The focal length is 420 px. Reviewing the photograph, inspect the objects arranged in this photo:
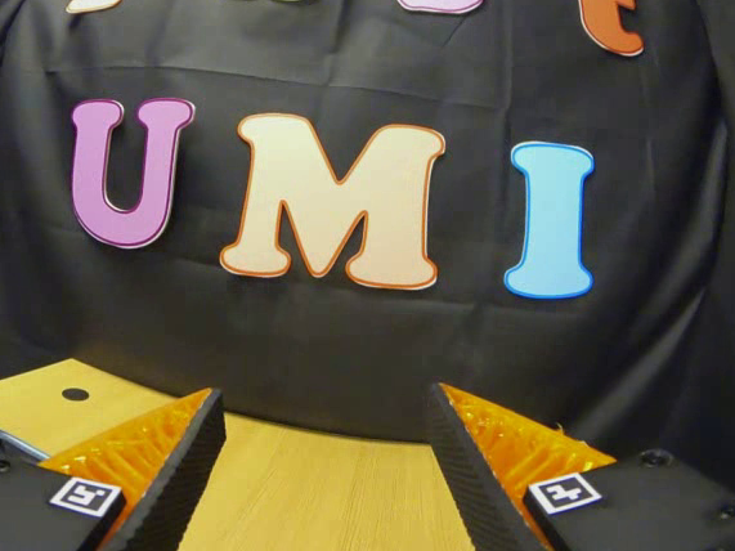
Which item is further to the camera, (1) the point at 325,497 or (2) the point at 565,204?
(2) the point at 565,204

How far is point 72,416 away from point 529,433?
727 millimetres

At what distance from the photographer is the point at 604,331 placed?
0.677 meters

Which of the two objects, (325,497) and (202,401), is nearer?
(202,401)

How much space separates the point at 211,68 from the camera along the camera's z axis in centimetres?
60.9

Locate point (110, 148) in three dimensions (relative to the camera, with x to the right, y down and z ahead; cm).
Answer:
(-47.0, -24.7, 61.0)

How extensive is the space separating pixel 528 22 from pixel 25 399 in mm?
1257

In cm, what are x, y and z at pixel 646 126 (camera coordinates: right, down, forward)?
(57.9, -30.7, 64.4)

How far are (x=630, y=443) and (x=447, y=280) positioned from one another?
0.661 m

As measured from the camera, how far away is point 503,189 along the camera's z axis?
2.146ft

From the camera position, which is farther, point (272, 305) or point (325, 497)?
point (272, 305)

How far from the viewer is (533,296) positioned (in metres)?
0.663

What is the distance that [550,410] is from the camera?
2.298 feet

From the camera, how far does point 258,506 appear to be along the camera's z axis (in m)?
0.484

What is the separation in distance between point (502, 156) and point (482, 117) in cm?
8.4

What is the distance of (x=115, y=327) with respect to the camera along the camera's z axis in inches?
26.12

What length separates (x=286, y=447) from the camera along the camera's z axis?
0.641 metres

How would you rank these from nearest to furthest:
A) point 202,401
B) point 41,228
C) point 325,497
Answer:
point 202,401
point 325,497
point 41,228

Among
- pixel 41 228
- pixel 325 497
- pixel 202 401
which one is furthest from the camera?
pixel 41 228

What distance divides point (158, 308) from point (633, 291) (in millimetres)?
868

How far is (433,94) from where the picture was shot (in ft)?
2.088

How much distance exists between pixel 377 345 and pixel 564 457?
22.51 inches

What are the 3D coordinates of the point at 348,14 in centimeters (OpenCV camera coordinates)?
(-2.6, -54.7, 62.4)
